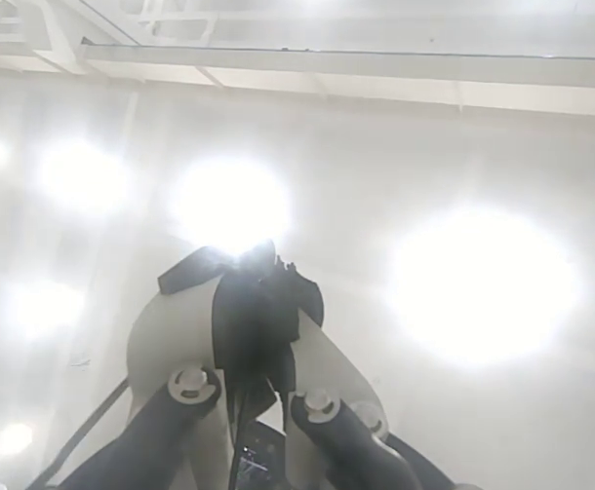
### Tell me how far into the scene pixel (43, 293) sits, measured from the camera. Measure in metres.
4.072 m

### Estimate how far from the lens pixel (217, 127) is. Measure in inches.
141.7 in

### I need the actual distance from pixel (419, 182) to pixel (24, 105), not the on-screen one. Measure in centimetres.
414.9 cm

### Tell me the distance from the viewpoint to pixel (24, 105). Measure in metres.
4.535 m

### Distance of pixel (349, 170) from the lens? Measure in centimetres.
302.3 cm

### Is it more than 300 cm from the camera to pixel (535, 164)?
No

